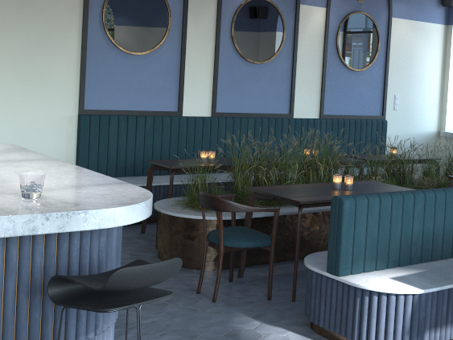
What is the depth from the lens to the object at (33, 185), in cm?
301.8
